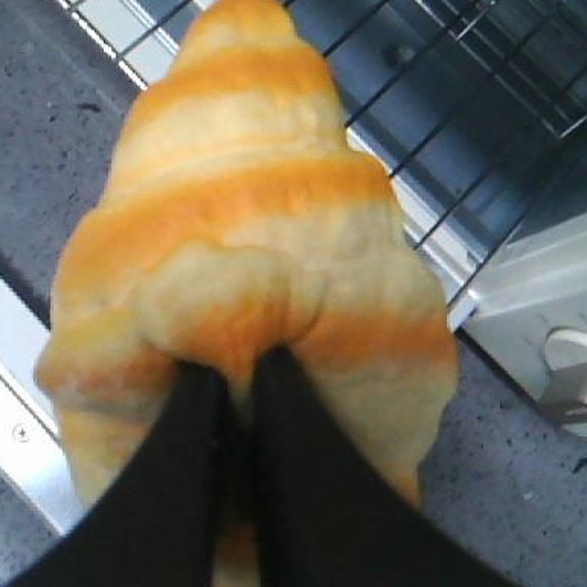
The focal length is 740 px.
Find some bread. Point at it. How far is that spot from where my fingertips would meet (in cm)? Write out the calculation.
Where the fingertips would meet: at (246, 410), depth ~ 11.7 cm
Bread: at (241, 235), depth ~ 11.5 cm
Ahead = object depth - fingertip depth = 11.5 - 11.7 = -0.2 cm
Right of the fingertips ~ -0.1 cm
Down from the fingertips ~ -2.8 cm
Distance = sqrt(ahead**2 + right**2 + down**2) = sqrt((-0.2)**2 + (-0.1)**2 + (-2.8)**2) = 2.8 cm
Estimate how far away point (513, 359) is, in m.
0.285
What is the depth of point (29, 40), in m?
0.326
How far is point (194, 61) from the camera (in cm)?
13.8
